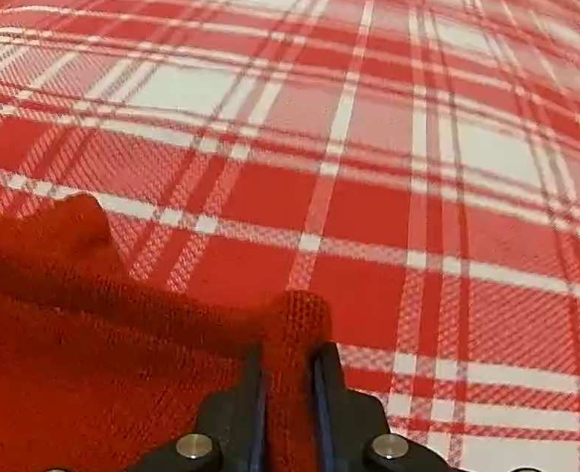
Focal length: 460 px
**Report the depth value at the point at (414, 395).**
12.3 cm

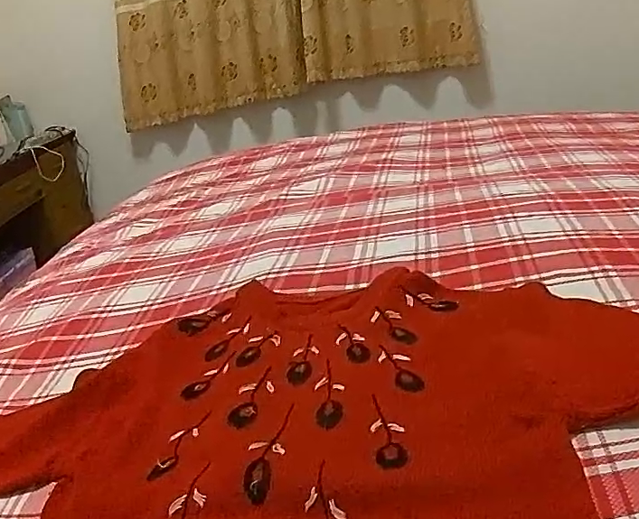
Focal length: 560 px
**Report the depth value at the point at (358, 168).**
98.5 cm

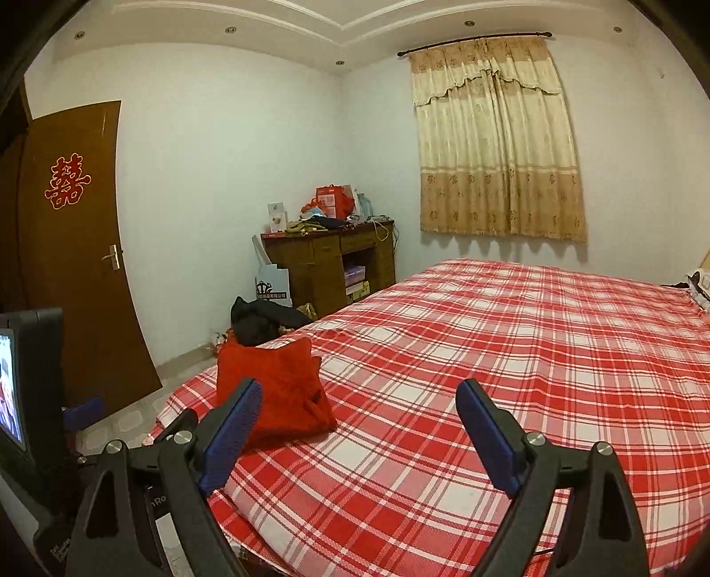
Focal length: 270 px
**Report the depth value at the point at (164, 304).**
155.9 cm

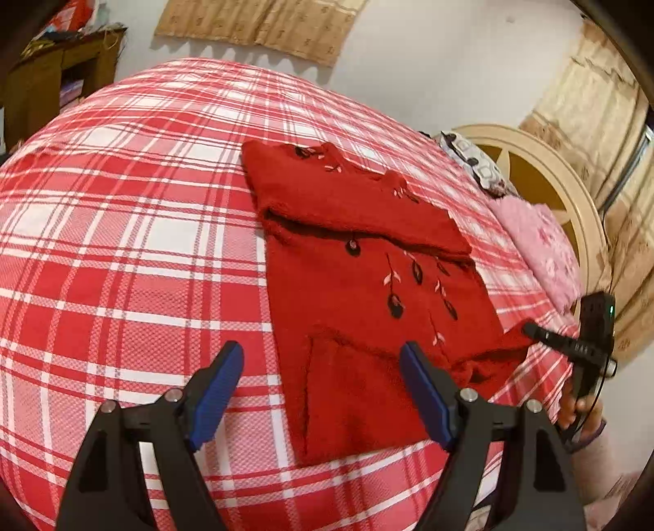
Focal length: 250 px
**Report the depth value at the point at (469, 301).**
30.7 cm

